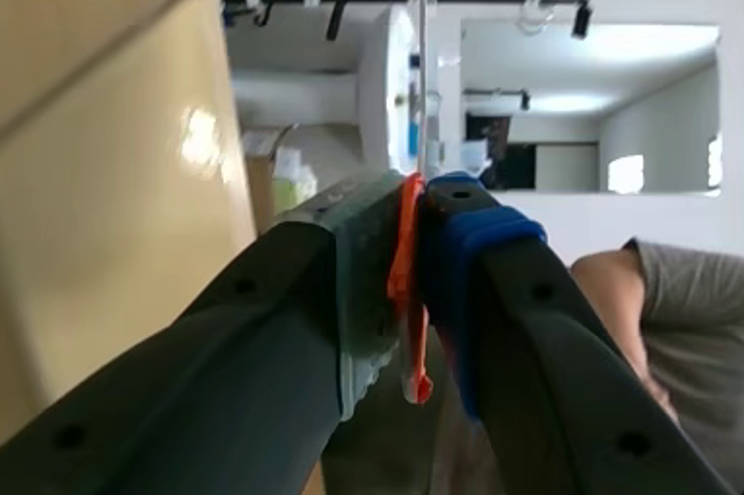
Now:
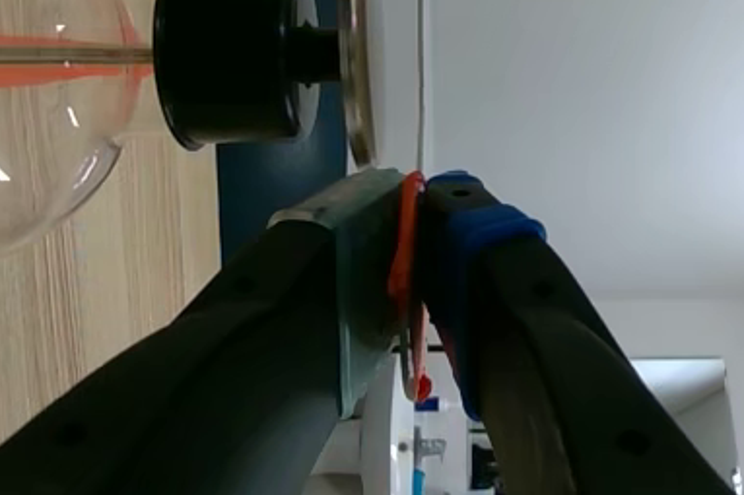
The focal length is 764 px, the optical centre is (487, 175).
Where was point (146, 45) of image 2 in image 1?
out of view
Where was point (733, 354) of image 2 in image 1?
[729, 22]
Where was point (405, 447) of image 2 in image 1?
[400, 101]
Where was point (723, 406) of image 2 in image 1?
[712, 73]
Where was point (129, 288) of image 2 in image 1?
out of view
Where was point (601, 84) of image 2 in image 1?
out of view
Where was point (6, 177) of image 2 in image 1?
out of view
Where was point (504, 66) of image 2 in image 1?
out of view
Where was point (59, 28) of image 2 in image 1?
out of view
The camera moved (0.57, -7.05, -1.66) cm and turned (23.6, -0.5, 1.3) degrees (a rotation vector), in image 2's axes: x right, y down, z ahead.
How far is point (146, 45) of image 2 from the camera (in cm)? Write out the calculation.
In image 1: out of view, so can't triangulate
Depth ≈ 14.0 cm
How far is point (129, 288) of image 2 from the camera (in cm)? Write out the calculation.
In image 1: out of view, so can't triangulate
Depth ≈ 38.6 cm
